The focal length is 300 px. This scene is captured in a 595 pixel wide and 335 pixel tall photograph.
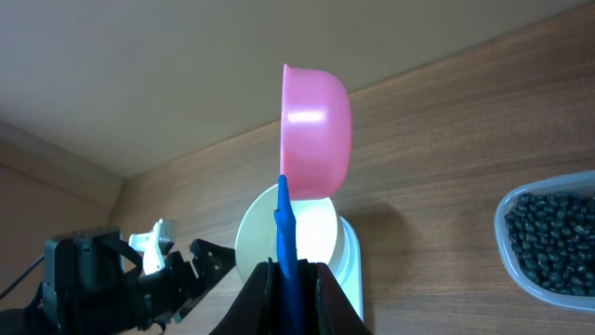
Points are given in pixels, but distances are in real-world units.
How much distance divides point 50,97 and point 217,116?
385 mm

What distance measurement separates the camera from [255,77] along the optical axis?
601mm

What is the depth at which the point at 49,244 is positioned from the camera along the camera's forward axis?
30.8cm

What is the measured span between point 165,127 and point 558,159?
76.8 cm

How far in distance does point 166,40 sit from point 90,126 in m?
0.404

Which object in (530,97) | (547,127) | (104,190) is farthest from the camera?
(104,190)

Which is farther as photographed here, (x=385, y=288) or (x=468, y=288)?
(x=385, y=288)

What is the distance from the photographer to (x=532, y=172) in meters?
0.371

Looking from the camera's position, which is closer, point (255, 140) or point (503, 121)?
point (503, 121)

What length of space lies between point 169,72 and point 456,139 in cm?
53.6

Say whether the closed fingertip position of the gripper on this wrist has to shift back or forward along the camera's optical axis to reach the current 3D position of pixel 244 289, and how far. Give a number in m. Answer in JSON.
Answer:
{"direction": "back", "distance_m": 0.022}

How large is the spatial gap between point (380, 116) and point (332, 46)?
15.0cm

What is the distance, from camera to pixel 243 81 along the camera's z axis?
24.03 inches

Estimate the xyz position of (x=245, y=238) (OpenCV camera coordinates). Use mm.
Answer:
(-74, 110, 461)

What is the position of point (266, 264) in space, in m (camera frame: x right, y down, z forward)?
(-0.008, 0.029, 0.088)

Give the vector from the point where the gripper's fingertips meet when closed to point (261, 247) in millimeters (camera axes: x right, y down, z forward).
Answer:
(-51, 90, 376)

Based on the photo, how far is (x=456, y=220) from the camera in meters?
0.396

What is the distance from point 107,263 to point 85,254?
24mm

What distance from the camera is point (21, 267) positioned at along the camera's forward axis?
763 mm

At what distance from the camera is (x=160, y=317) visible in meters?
0.374

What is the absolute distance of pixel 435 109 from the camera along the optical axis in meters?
0.488

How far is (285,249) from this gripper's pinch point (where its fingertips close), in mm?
11

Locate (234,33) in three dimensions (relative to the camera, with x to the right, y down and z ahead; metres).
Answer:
(-0.103, -0.229, 0.517)

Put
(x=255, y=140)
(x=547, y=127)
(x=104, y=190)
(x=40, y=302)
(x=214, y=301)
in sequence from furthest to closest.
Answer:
(x=104, y=190) → (x=255, y=140) → (x=214, y=301) → (x=547, y=127) → (x=40, y=302)

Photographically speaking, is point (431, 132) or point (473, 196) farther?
point (431, 132)

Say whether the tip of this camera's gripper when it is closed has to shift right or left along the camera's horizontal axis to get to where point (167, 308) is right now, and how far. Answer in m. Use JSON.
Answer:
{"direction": "left", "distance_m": 0.157}

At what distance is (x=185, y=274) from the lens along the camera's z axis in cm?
38.1
